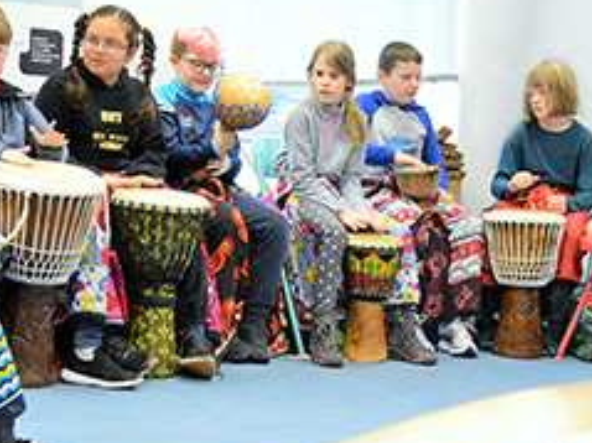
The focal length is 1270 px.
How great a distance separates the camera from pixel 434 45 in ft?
21.9

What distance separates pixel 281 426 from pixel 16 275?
0.96m

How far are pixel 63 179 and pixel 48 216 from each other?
0.12 metres

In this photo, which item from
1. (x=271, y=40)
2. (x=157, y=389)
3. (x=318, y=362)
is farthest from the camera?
(x=271, y=40)

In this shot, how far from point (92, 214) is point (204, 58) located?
46.0 inches

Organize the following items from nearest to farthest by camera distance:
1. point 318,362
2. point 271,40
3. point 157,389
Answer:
1. point 157,389
2. point 318,362
3. point 271,40

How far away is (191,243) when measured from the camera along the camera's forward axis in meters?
4.30

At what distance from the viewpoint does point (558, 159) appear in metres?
5.77

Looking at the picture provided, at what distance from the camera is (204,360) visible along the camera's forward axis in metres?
4.33

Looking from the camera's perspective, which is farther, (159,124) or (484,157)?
(484,157)

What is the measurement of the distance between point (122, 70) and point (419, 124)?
1610mm

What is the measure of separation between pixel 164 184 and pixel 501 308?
1714 millimetres

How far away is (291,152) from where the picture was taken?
513cm

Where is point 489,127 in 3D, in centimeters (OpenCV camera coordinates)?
(103, -50, 676)

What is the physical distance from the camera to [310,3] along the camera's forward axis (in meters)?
6.16

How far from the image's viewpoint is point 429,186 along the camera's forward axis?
5.50m

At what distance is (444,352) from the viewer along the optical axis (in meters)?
5.48

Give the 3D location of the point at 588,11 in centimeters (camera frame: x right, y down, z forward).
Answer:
(156, -112, 674)

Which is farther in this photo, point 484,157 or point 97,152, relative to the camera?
point 484,157

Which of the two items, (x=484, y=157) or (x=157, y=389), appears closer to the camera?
(x=157, y=389)

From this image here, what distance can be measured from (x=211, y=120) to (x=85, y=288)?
99cm

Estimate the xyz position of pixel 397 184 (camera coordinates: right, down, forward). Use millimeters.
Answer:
(441, -160, 5482)

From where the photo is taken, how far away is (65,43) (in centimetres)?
526
